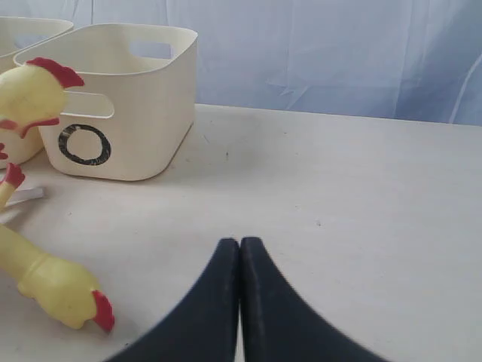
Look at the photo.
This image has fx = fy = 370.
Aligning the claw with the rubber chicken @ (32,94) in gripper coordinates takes 165 millimeters left and 20 millimeters up.
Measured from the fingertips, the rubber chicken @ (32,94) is 265 millimeters away.
